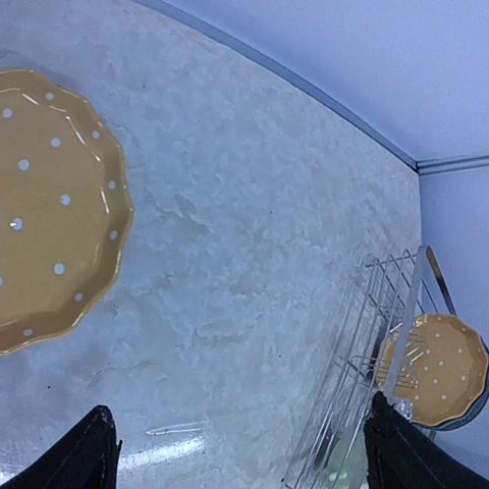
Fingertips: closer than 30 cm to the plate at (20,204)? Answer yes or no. Yes
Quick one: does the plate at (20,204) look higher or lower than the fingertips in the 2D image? Higher
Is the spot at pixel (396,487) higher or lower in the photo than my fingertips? Lower
